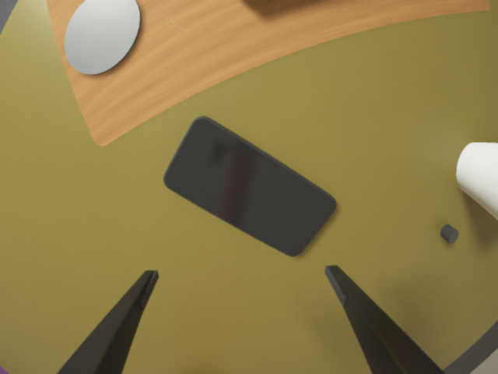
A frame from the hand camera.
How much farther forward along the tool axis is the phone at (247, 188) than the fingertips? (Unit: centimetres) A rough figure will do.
Only counting the approach direction, the phone at (247, 188) is forward of the fingertip plane by 11 centimetres.
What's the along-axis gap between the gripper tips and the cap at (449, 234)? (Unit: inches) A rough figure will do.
The approach depth from the fingertips to the cap at (449, 234) is about 4 inches.
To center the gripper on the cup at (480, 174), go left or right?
Relative to the gripper, the cup at (480, 174) is on the right.
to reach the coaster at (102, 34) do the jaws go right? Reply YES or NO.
NO
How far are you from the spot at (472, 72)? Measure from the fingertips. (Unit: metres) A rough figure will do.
The separation between the fingertips and the spot at (472, 72) measures 0.31 metres.
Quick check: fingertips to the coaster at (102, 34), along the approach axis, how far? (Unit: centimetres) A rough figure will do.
Only counting the approach direction, the coaster at (102, 34) is forward of the fingertip plane by 11 centimetres.
